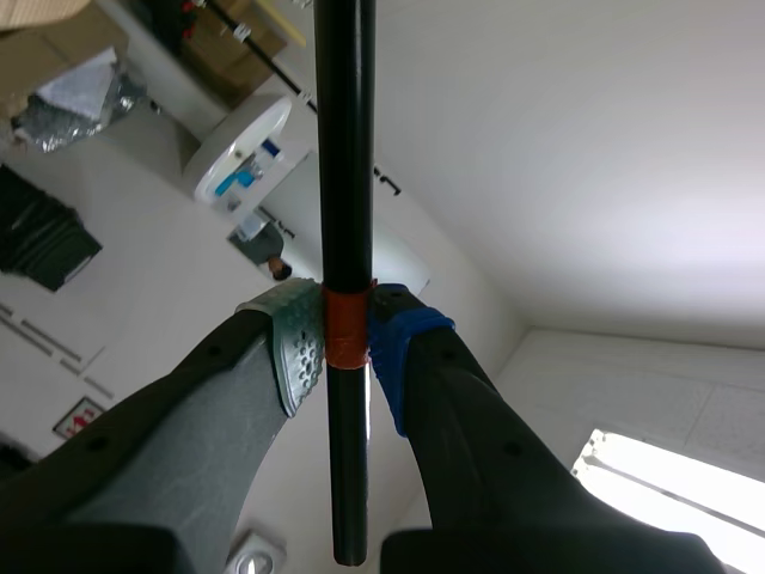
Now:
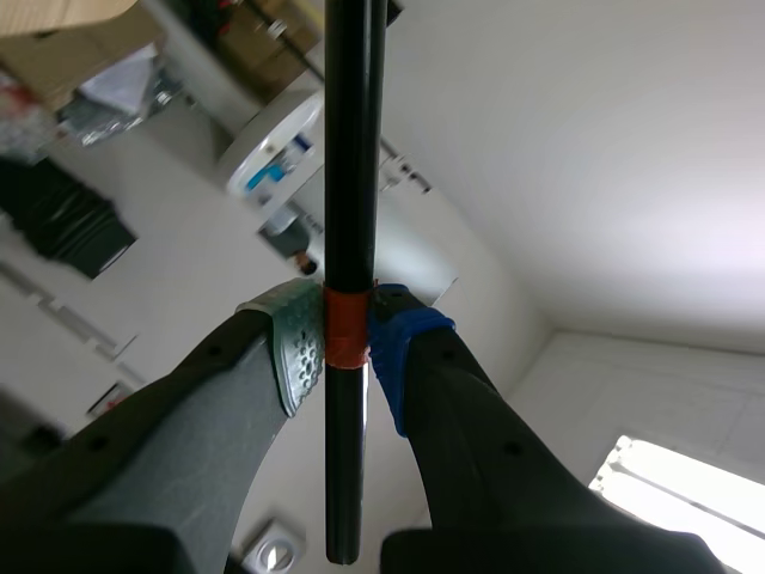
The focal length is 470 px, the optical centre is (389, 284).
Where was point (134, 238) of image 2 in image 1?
[98, 248]
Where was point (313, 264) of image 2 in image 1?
[288, 269]
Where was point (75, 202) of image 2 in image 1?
[35, 212]
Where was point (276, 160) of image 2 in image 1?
[245, 166]
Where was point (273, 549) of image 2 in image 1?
[251, 561]
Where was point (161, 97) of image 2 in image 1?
[124, 102]
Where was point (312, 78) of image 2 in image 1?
[280, 82]
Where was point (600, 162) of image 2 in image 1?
[566, 162]
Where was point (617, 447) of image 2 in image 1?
[591, 441]
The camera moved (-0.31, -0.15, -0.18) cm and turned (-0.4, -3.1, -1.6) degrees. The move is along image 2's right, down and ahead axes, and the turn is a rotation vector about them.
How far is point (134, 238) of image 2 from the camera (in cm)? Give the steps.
Same point in image 1: (98, 248)
Lens distortion: small
Corrected for the turn = (98, 248) rotated by (0.4, 3.1, 1.6) degrees = (133, 238)
Parallax in x = 133 − 134 = -1 px, too small to triangulate
Depth by eye ≈ 185.0 cm
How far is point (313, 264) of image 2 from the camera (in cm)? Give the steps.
Same point in image 1: (288, 269)
Lens distortion: small
Corrected for the turn = (288, 269) rotated by (0.4, 3.1, 1.6) degrees = (315, 263)
Parallax in x = 315 − 313 = 2 px, too small to triangulate
Depth by eye ≈ 232.2 cm
